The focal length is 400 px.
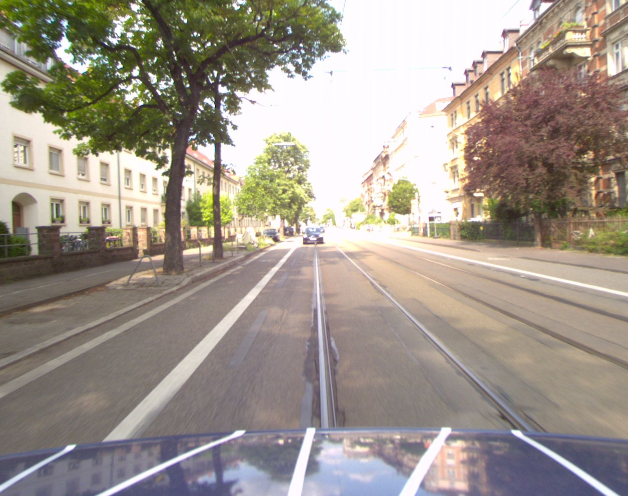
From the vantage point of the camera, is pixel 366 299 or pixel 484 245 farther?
pixel 484 245

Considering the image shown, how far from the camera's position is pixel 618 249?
14.8 metres

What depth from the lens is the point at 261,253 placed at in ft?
82.3

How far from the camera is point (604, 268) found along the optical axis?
40.5 feet

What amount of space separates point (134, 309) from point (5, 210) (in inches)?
604

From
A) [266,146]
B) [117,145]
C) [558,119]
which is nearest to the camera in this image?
[117,145]

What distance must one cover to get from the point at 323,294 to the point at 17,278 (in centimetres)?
931

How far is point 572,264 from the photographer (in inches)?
537

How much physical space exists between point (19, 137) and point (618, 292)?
82.7 feet

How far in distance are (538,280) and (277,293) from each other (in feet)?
22.7

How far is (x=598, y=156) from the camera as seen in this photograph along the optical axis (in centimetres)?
1961

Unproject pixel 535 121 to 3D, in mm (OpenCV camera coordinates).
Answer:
(10411, -5937, 18577)

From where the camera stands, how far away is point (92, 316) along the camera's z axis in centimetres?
830

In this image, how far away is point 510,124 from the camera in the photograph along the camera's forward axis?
19.1m

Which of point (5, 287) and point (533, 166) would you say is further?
point (533, 166)

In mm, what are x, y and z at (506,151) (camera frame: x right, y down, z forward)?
(8986, -4551, 18557)

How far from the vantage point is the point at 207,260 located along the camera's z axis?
1914cm

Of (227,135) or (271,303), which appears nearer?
(271,303)

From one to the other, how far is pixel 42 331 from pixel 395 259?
13732mm

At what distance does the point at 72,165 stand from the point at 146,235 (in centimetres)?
826

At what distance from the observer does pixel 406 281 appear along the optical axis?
1114 cm

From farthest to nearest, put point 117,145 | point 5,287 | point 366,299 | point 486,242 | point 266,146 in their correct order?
1. point 266,146
2. point 486,242
3. point 117,145
4. point 5,287
5. point 366,299

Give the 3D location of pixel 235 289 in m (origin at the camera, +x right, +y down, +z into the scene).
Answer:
(-2.24, 1.14, 11.40)
